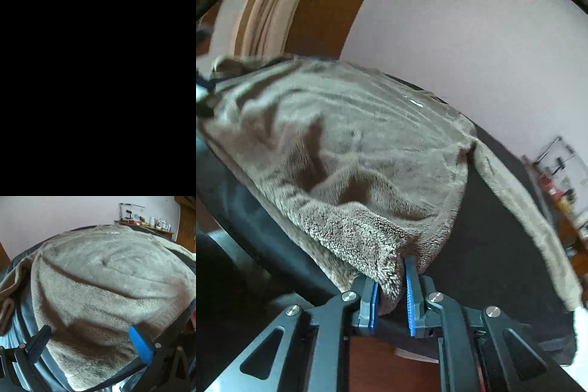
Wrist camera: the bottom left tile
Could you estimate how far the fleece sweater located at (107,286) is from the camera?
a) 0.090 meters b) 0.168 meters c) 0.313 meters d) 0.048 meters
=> b)
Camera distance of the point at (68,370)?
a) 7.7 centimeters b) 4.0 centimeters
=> a)
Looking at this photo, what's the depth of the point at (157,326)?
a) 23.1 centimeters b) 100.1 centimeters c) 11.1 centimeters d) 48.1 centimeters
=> c)
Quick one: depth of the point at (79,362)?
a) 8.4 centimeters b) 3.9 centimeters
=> a)
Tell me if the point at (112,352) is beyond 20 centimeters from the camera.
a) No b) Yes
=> a)
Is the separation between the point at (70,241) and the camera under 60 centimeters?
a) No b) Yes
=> b)
